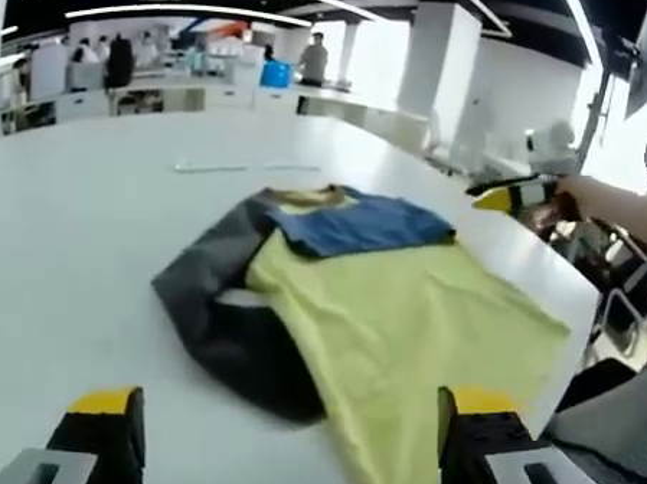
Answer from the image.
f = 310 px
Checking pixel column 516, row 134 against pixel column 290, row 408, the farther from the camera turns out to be pixel column 516, row 134.
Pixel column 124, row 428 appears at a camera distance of 64 mm.
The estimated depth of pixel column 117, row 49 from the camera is 1486 mm.
